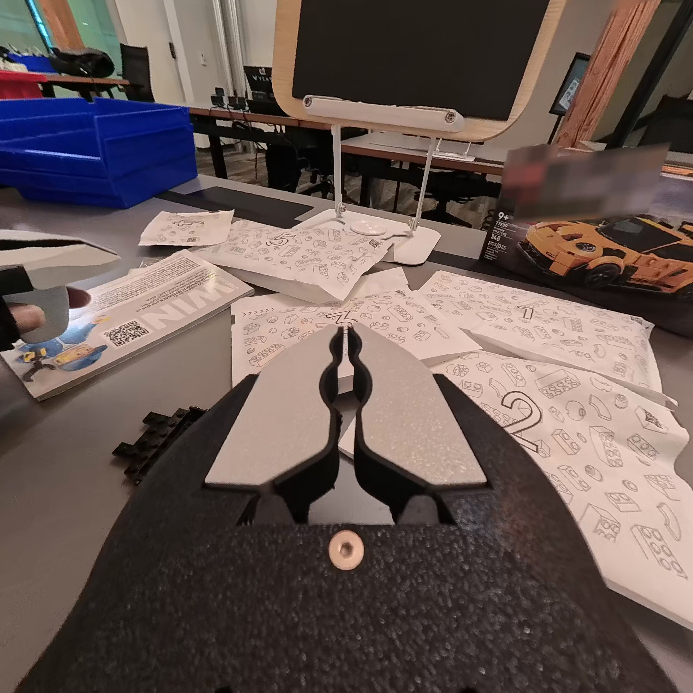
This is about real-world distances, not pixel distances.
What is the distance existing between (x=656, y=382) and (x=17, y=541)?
437mm

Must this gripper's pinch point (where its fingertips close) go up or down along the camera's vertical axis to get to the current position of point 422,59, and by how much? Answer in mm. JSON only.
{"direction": "up", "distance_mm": 326}

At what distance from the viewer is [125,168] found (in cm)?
48.5

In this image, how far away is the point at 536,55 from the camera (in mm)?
305

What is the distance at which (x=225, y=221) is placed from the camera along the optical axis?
1.481ft

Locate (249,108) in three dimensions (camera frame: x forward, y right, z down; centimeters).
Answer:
(164.0, -54.7, -134.4)

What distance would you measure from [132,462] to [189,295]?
18.5cm

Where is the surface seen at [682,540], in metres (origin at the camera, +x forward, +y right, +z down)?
(0.148, 0.171, 0.099)

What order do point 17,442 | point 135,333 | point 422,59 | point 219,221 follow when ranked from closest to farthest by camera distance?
point 17,442 < point 135,333 < point 422,59 < point 219,221

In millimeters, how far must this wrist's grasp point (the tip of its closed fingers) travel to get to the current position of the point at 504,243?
369

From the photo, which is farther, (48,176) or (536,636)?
(48,176)

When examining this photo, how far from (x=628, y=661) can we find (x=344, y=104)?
0.486 meters

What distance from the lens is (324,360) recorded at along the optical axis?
0.336 feet

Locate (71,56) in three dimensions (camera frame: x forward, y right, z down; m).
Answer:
(2.259, -2.138, -2.250)

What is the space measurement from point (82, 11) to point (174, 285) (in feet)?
21.107

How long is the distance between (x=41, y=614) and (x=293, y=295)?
0.269 metres

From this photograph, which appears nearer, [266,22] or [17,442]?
[17,442]

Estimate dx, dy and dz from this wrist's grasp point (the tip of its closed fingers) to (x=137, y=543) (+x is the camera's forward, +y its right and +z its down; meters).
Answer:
(-0.090, -0.039, 0.045)

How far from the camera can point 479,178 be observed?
1609mm

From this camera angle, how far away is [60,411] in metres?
0.203

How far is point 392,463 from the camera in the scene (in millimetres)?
68

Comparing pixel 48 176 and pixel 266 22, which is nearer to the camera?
pixel 48 176

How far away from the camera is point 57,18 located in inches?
112.01

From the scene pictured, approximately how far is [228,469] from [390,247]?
355mm

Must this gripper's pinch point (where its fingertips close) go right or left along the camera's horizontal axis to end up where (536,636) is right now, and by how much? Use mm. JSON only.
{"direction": "right", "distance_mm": 26}

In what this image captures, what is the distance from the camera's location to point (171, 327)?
0.272 metres

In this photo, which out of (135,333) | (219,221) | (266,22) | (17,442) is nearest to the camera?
(17,442)
